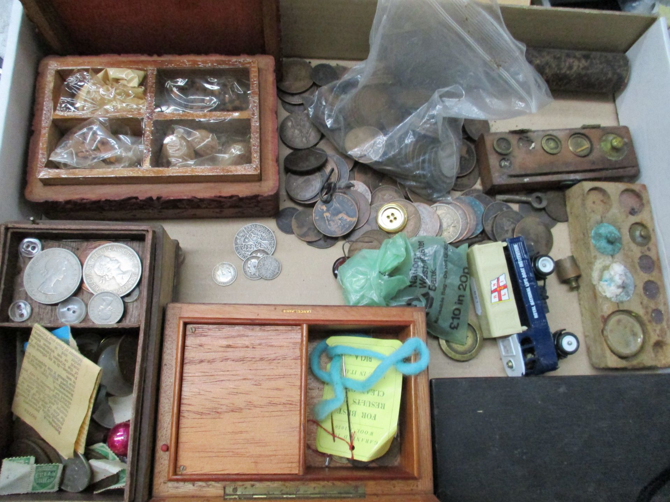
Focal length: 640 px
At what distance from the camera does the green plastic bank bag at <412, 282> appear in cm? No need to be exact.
44 cm or so.
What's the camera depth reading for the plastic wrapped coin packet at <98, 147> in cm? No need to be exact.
It's 44 cm away.
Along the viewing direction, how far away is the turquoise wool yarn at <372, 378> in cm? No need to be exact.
Approximately 38 cm.
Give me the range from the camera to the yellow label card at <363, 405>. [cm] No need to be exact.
39 cm, roughly.
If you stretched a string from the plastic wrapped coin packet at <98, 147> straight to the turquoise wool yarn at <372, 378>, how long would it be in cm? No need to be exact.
Roughly 25 cm.
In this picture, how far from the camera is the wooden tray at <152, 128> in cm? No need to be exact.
I'd say 44 cm.
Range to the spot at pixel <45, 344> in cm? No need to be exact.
Its depth is about 37 cm.
